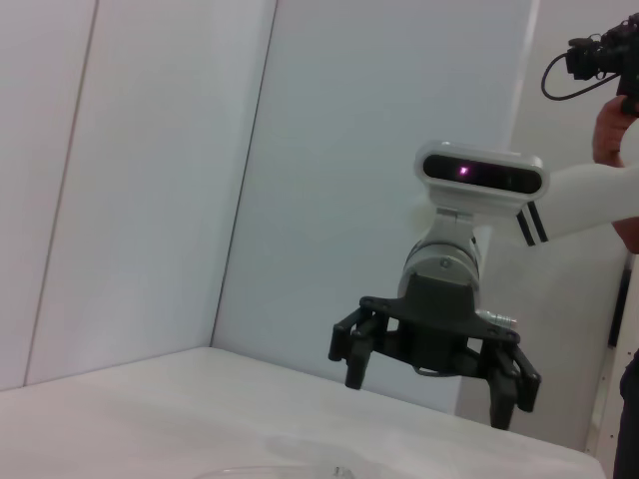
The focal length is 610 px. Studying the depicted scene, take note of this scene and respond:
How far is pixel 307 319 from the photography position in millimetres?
929

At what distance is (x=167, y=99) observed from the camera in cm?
74.3

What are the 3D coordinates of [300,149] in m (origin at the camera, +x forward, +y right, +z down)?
(0.916, -0.019, -0.140)

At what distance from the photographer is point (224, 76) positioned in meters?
0.850

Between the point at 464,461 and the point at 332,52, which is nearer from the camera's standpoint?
the point at 464,461

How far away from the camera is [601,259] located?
1.442 metres

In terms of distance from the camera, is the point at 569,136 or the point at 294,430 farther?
the point at 569,136

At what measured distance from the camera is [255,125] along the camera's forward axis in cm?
94.5

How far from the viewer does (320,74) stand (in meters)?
0.905

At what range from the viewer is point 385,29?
0.877 metres

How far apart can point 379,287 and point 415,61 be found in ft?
1.081

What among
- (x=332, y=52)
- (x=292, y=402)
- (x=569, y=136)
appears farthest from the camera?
(x=569, y=136)

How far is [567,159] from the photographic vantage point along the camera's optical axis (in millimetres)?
1281

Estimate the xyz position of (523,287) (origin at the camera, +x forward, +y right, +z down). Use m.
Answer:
(1.391, 0.479, 0.105)

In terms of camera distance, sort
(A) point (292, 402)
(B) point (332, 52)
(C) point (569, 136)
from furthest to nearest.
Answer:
(C) point (569, 136) > (B) point (332, 52) > (A) point (292, 402)

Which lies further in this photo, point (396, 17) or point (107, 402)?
point (396, 17)

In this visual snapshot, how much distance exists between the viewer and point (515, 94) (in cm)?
84.1

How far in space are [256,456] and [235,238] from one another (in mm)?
450

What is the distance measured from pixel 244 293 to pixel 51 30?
493 mm

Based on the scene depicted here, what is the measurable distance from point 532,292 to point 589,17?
0.599 m

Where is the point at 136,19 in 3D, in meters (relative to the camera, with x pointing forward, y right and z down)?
(0.666, -0.191, -0.242)

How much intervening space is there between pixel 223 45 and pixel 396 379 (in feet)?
1.769

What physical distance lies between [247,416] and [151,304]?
0.217 m
